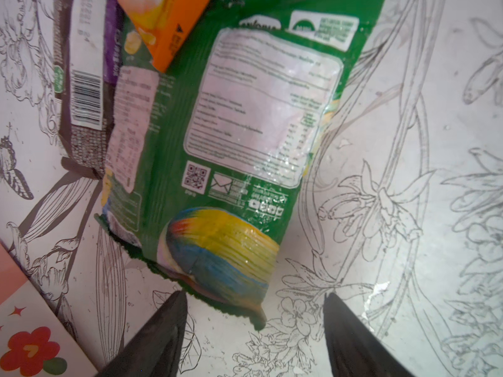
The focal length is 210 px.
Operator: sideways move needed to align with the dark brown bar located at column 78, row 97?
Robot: For the dark brown bar located at column 78, row 97: 10.9 centimeters left.
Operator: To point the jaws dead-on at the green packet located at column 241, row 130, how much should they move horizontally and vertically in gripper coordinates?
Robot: The in-plane displacement from the gripper axis to the green packet located at column 241, row 130 amounts to 0.4 centimeters left and 6.5 centimeters up.
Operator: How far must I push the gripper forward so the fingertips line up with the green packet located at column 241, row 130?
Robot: 3.6 centimeters forward.
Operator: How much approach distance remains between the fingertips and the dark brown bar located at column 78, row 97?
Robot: 8.2 centimeters ahead.
